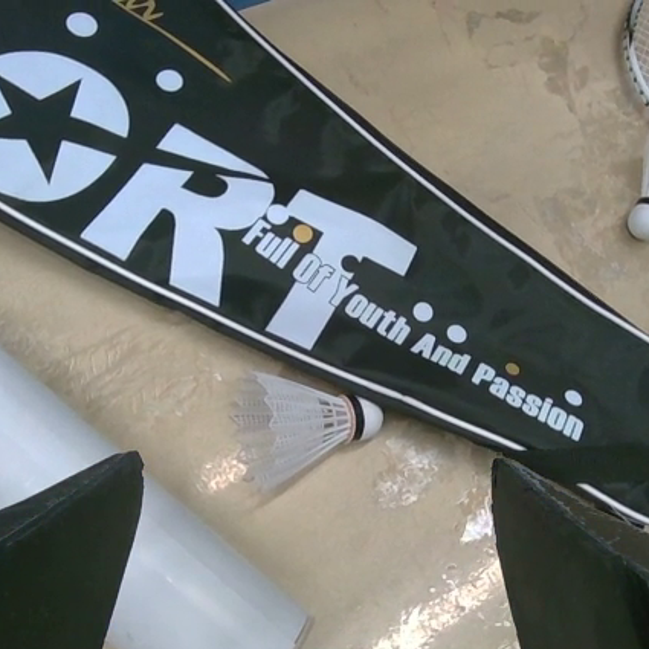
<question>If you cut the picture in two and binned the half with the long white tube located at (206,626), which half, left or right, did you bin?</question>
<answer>left</answer>
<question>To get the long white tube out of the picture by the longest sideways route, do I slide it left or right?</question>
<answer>right</answer>
